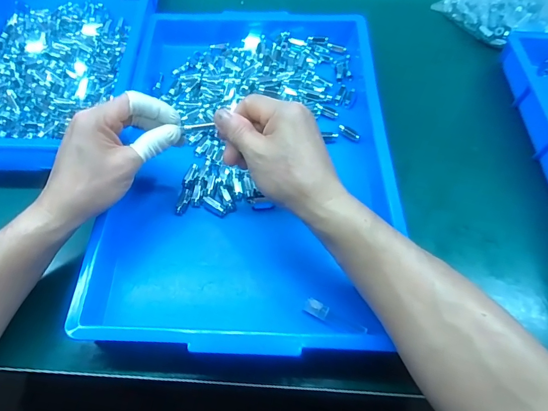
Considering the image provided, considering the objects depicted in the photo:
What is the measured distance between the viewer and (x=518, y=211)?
1.449ft

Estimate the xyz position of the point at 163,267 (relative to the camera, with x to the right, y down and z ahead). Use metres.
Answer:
(-0.111, 0.061, 0.380)

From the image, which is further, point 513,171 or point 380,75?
point 380,75

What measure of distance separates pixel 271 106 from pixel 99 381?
0.432 m

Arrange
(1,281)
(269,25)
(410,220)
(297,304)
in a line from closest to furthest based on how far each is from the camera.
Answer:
(1,281), (297,304), (410,220), (269,25)

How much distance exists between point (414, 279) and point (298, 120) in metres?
0.146

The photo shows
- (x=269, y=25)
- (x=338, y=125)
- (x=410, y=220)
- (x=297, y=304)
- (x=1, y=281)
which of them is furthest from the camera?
(x=269, y=25)

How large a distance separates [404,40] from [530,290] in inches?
14.72

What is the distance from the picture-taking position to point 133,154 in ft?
1.079

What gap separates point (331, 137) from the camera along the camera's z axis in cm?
46.4

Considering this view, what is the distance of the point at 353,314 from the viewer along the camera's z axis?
0.359 meters

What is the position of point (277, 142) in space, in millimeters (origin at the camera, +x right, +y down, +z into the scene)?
(1, -52, 315)

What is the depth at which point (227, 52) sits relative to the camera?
514 mm

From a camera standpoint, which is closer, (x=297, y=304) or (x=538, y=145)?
(x=297, y=304)

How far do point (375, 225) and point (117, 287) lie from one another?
0.797 feet

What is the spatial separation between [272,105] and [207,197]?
5.29 inches

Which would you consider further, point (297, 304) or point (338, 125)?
point (338, 125)

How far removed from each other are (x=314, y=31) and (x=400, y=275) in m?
0.375

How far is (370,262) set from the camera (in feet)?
0.957

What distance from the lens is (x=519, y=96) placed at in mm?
498

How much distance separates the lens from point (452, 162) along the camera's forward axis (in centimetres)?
45.7

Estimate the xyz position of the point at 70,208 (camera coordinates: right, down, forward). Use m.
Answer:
(-0.168, 0.002, 0.308)

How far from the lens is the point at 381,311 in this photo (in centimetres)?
29.7
